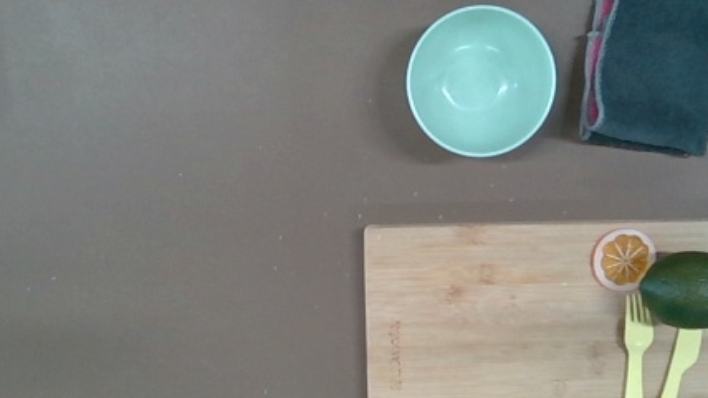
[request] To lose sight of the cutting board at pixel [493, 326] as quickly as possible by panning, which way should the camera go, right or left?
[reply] left
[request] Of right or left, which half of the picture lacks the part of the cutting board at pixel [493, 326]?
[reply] left
